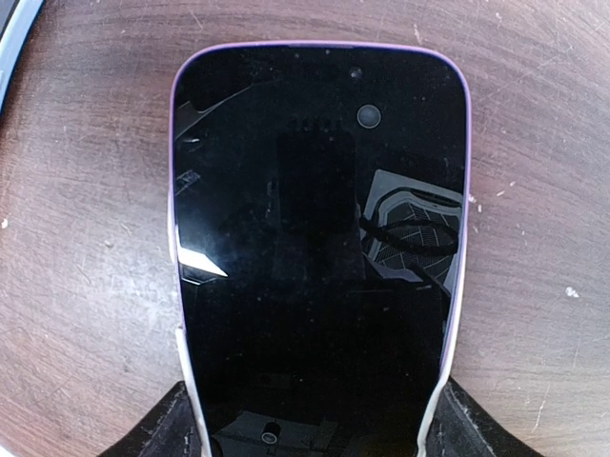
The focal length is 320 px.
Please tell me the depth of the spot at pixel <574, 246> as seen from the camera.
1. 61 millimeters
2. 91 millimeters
2
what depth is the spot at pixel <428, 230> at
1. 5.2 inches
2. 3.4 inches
2
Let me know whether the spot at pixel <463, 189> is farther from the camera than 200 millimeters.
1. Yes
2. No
2
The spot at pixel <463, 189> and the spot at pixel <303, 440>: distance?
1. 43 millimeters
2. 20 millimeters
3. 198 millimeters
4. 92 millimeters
4
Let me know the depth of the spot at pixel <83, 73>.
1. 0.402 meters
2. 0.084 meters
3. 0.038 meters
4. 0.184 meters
2
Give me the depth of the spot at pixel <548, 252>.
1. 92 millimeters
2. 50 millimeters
1
